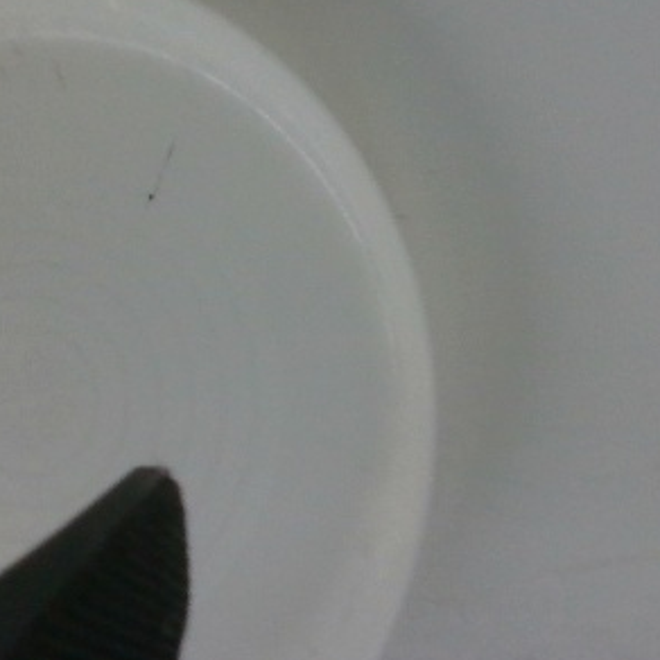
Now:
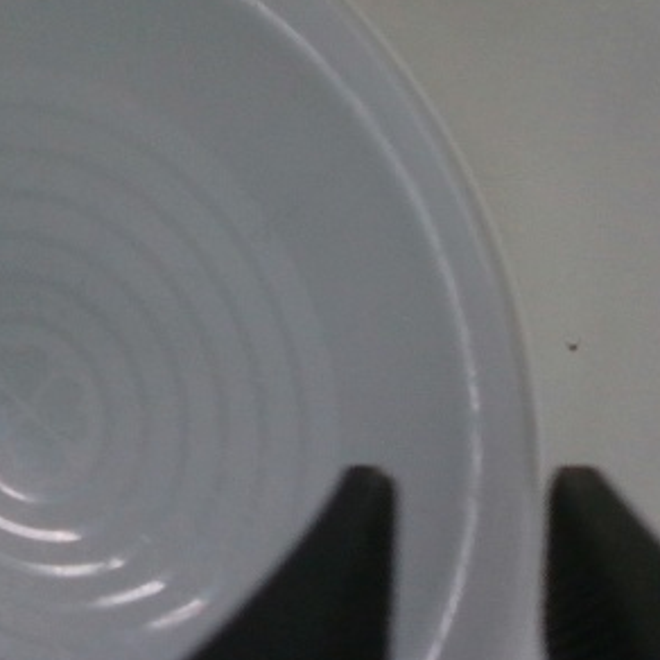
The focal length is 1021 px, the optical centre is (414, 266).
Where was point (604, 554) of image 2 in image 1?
on the gripper
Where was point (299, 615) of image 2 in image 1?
on the gripper
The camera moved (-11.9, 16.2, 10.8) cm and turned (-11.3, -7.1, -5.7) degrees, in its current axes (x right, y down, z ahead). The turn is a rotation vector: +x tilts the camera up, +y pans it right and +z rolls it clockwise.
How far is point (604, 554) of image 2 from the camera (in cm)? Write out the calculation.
In image 1: it moves with the camera, so can't triangulate
Estimated depth ≈ 11.1 cm
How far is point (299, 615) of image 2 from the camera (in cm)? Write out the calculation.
In image 1: it moves with the camera, so can't triangulate
Estimated depth ≈ 8.9 cm
